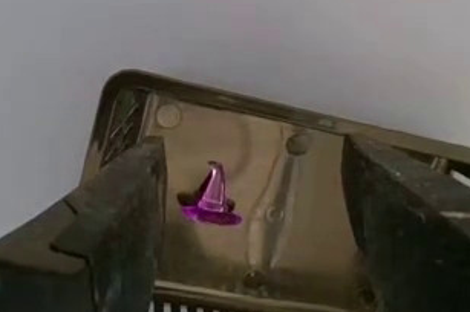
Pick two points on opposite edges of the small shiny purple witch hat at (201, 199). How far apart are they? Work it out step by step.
Actual size: about 1.7 cm
Edges: (182, 206), (224, 192)
Apparent size = sqrt((224 - 182)^2 + (206 - 192)^2) = 44 px
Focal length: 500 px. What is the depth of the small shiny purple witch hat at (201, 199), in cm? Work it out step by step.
Depth = focal length * actual size / apparent size = 500 * 1.7 / 44 = 19.3 cm
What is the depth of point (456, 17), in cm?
19.4
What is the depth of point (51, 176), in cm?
18.6
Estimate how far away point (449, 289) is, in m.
0.068
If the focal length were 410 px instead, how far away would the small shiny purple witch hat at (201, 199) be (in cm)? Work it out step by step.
Depth = focal length * actual size / apparent size = 410 * 1.7 / 44 = 15.8 cm
